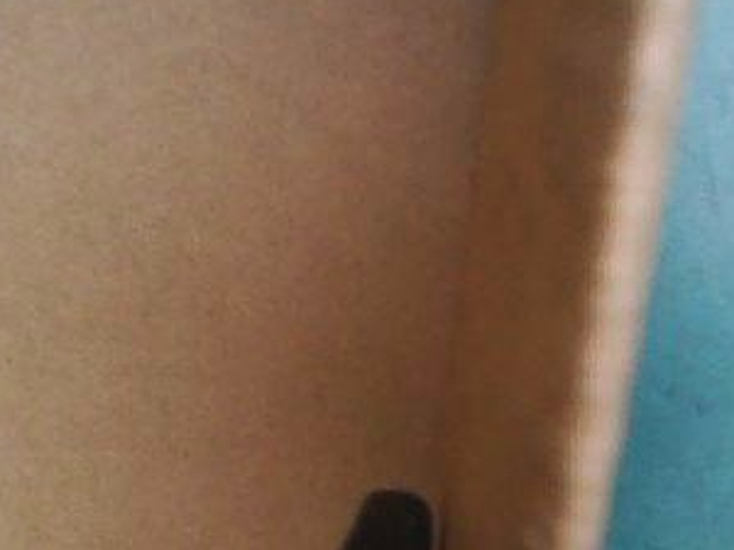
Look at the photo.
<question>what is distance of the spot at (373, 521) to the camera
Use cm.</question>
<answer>Roughly 11.0 cm</answer>
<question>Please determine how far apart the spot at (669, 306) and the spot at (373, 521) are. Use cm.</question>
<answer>Roughly 7.5 cm</answer>
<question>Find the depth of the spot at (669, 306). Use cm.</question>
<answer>Roughly 16.9 cm</answer>
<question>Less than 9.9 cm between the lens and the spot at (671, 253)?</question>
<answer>No</answer>
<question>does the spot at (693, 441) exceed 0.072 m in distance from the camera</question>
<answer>Yes</answer>
